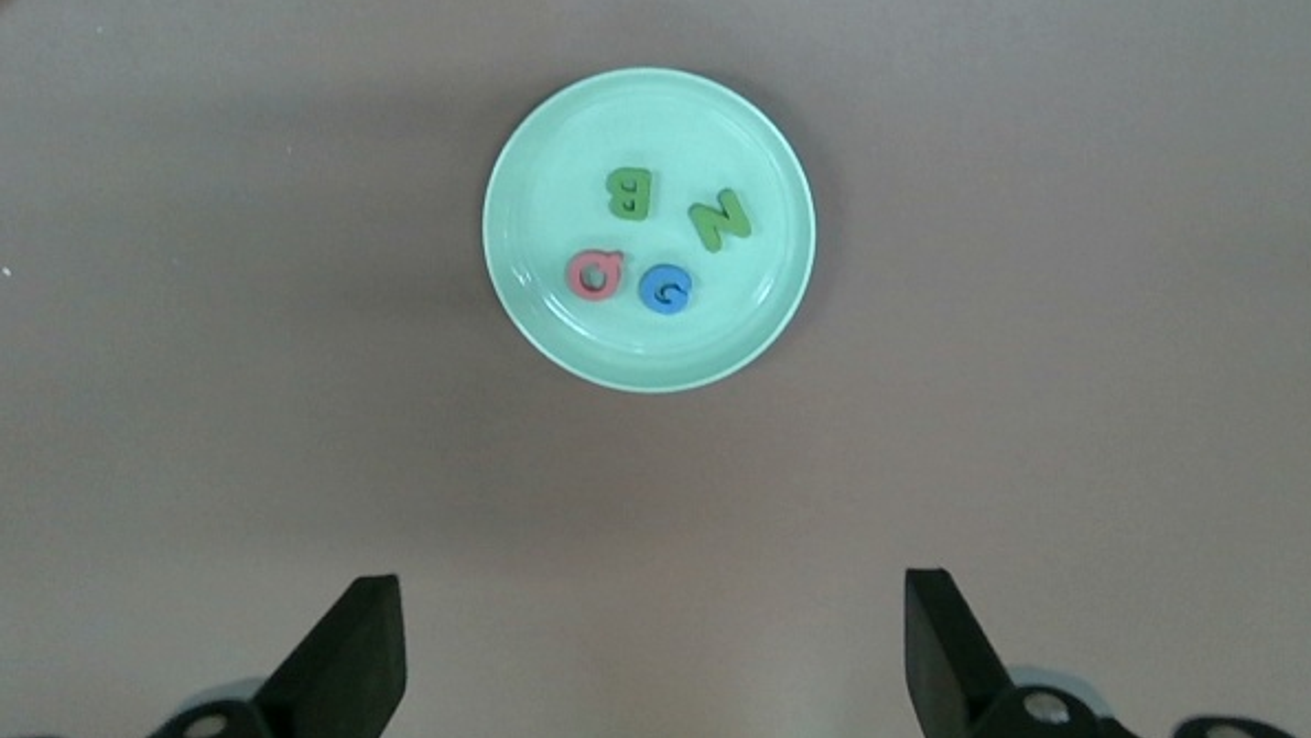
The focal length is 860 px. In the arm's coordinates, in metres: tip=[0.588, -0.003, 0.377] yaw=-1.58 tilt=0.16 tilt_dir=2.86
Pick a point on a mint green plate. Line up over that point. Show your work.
Mint green plate: at (677, 128)
Spot straight below the gripper: (711, 211)
Error right in the picture ≈ -0.020 m
Error up in the picture ≈ 0.051 m
Picture right, in the arm's axes = (cos(yaw), sin(yaw)) = (cos(-1.58), sin(-1.58)) = (-0.009, -1.000)
Picture up, in the arm's axes = (-sin(yaw), cos(yaw)) = (1.000, -0.009)
Move = error right · picture right + error up · picture up = -0.020 · (-0.009, -1.000) + 0.051 · (1.000, -0.009) = (0.051, 0.020) m
Goal = tip + move = (0.588, -0.003) + (0.051, 0.020) = (0.639, 0.017) m
Length of the move = √(0.051² + 0.020²) = 0.055 m
Lined up before moving (within 0.02 m)? 0.055 ≥ 0.02, so no
